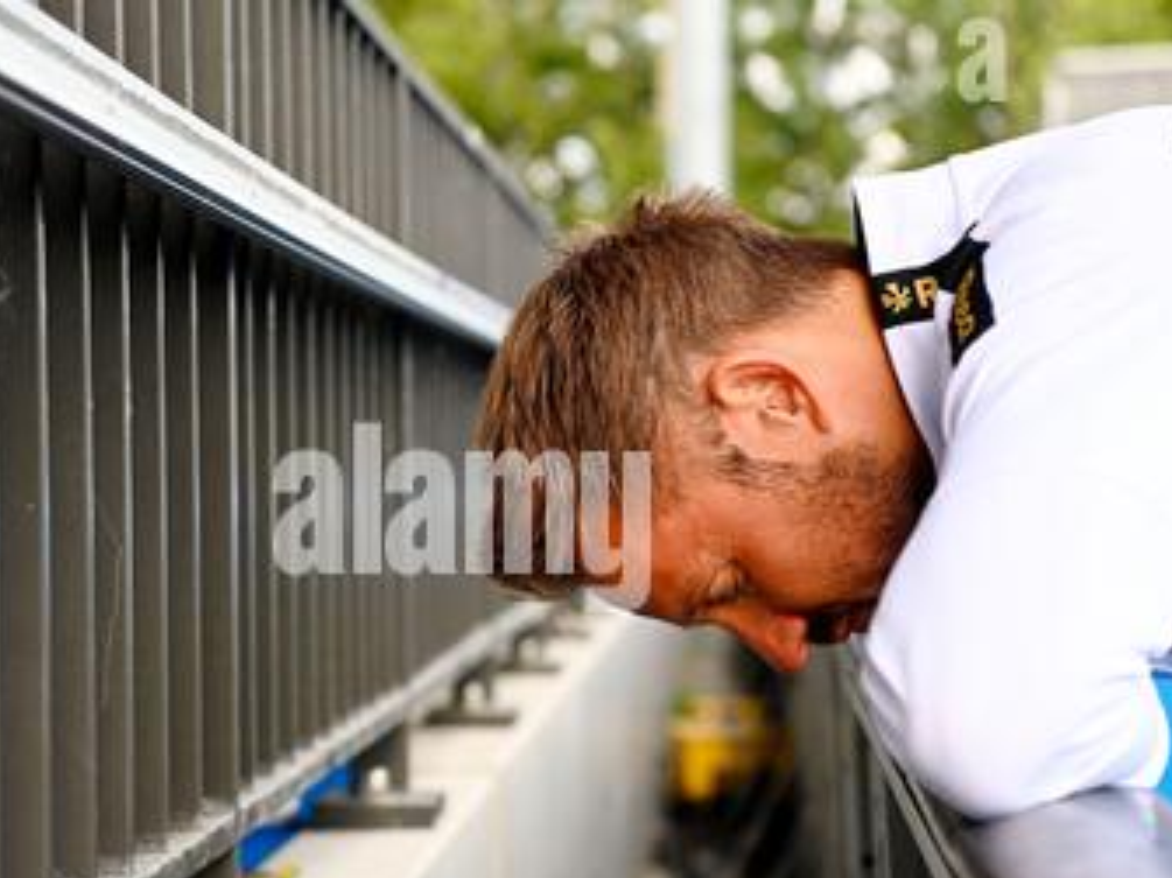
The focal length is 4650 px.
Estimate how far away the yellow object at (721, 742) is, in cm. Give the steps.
Opposite edges: (707, 692), (707, 805)
True size: about 19.4 cm
Size in the image = 805 - 692 = 113 px
Depth = focal length * true size / size in the image = 4650 * 19.4 / 113 = 798.3 cm
